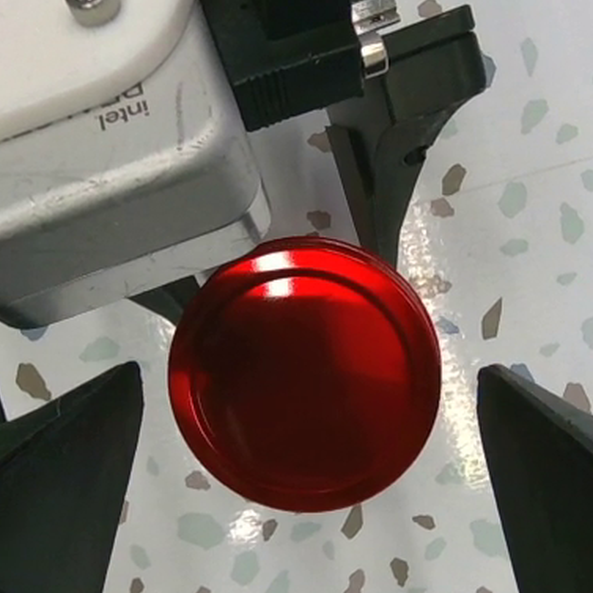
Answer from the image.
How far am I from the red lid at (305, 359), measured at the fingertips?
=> Approx. 1.2 centimeters.
